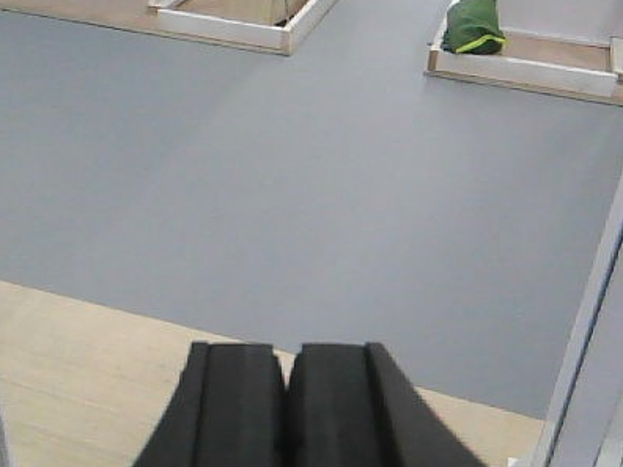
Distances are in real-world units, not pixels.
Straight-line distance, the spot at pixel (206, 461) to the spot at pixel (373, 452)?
1.9 centimeters.
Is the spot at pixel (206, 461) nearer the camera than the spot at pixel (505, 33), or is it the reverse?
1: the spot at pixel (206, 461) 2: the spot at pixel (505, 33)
1: the spot at pixel (206, 461)
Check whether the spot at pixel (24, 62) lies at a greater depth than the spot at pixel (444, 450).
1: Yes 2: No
1: Yes
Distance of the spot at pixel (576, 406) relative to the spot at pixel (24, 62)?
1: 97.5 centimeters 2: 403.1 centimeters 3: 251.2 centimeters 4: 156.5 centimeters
3: 251.2 centimeters
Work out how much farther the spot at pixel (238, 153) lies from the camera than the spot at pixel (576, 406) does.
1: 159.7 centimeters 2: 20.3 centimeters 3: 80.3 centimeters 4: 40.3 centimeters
1: 159.7 centimeters
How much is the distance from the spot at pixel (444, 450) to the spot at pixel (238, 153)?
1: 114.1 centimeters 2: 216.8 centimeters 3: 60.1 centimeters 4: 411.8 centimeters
2: 216.8 centimeters
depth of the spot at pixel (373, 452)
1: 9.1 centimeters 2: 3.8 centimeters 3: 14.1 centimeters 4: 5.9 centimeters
1: 9.1 centimeters
